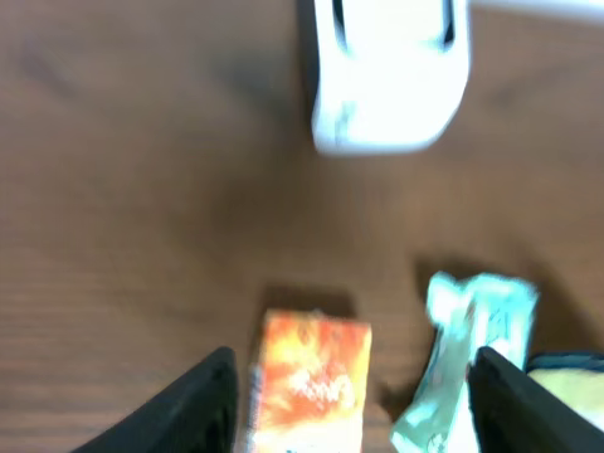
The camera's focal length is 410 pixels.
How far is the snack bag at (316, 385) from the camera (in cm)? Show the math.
True size: about 5.2 cm
Opposite edges: (255, 380), (365, 390)
Size in pixels = sqrt((365 - 255)^2 + (390 - 380)^2) = 110 px
Depth = focal length * true size / size in pixels = 410 * 5.2 / 110 = 19.4 cm
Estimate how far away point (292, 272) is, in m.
0.231
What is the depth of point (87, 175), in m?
0.213
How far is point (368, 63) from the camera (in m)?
0.204
